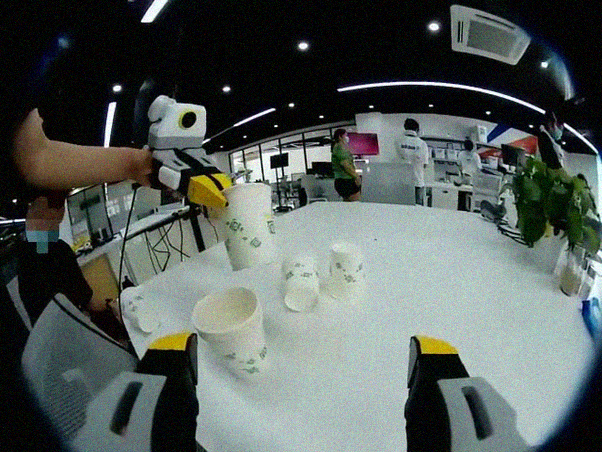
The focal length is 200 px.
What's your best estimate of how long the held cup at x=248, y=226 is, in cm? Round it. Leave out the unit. 8
